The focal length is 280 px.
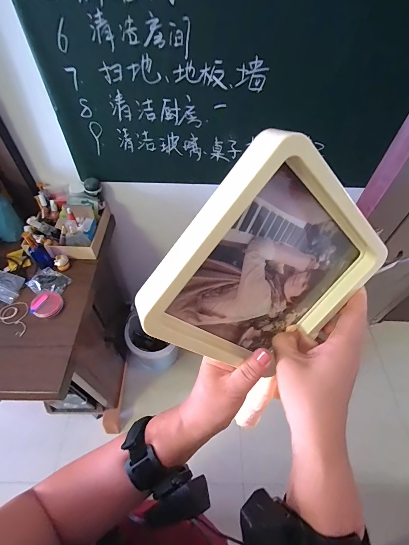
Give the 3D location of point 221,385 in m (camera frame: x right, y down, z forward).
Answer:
(0.017, 0.111, 0.273)

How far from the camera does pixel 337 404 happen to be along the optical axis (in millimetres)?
229

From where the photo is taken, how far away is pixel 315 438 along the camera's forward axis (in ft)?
0.736

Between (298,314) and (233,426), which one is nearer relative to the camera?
(298,314)

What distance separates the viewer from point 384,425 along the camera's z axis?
1.399 m

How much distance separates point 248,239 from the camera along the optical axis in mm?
223

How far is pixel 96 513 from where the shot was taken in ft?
0.942

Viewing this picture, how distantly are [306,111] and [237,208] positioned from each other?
736 mm

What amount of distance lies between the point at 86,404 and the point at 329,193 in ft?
4.062

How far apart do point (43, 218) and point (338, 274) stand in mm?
917

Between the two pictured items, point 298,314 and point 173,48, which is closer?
point 298,314

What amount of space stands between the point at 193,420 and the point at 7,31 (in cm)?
87.0

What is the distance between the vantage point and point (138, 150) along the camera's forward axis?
84.0 cm

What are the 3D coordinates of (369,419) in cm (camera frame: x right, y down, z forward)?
(85.8, 76.5, 144.6)

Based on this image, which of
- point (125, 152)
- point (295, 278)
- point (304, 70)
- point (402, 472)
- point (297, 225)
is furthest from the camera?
point (402, 472)

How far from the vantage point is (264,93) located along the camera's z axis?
715 millimetres

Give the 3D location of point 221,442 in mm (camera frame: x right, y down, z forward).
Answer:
(42, 419, 684)

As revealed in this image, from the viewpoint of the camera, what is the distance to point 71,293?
0.834m

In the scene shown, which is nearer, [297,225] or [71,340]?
[297,225]

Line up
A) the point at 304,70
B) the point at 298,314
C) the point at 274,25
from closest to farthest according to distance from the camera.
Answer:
the point at 298,314 < the point at 274,25 < the point at 304,70

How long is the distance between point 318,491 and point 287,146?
25.5 cm

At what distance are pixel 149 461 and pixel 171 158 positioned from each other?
0.798 m

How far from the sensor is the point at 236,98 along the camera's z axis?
72.2cm
